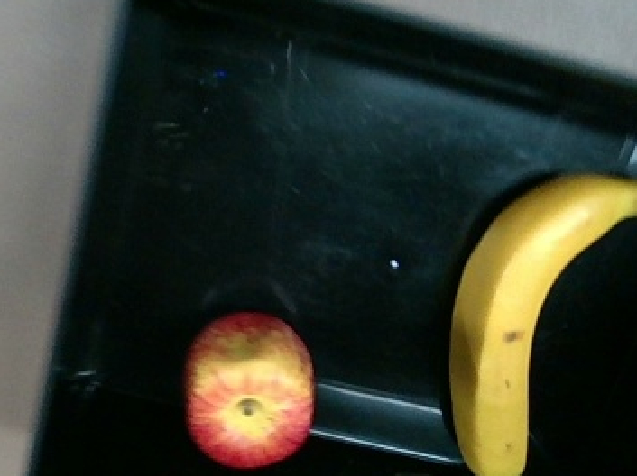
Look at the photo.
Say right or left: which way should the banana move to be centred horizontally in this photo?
left
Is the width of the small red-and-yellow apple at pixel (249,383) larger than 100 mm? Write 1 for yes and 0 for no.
0
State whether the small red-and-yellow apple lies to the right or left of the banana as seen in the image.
left
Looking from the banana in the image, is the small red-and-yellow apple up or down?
down
